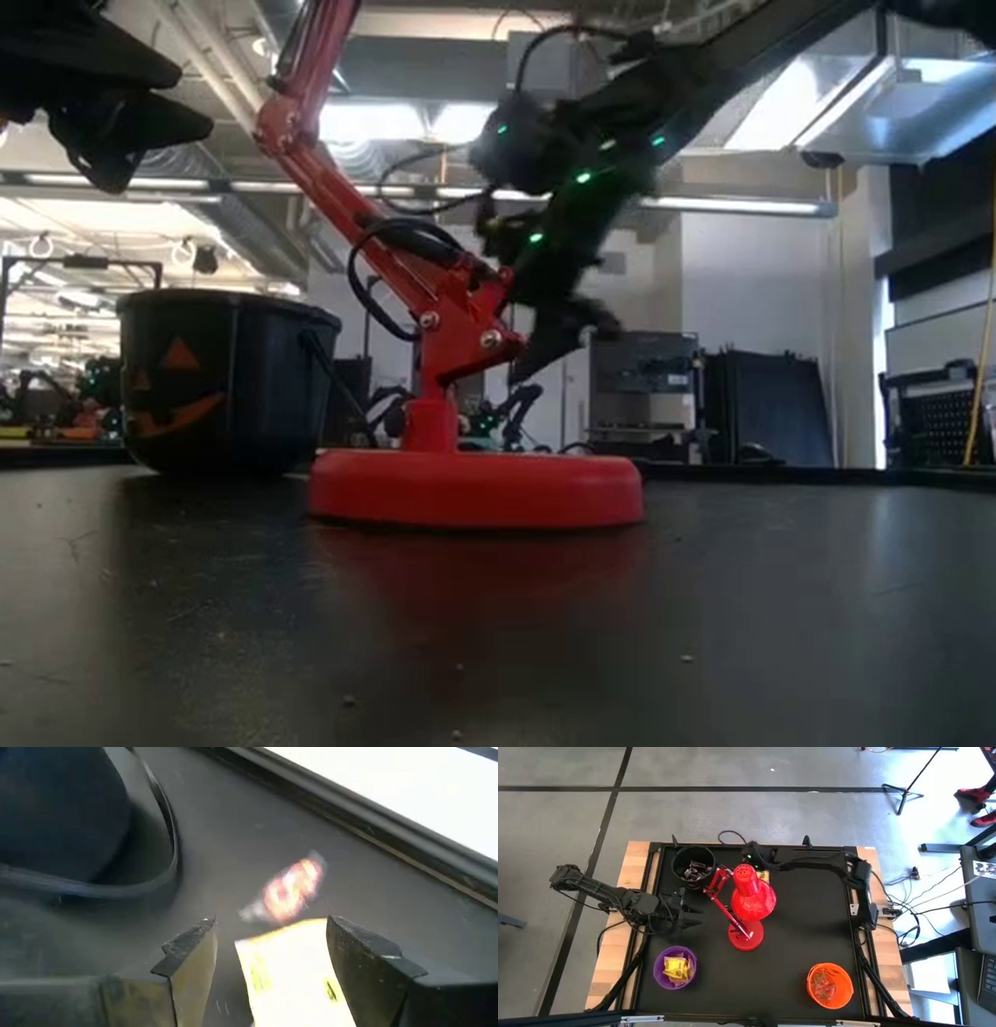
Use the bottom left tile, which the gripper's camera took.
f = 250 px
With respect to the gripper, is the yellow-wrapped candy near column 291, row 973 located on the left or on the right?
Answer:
right
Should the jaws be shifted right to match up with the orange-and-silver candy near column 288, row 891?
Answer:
yes
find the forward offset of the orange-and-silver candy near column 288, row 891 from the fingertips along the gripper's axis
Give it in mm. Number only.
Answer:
93
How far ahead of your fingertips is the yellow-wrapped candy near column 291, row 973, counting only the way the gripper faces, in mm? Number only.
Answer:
43
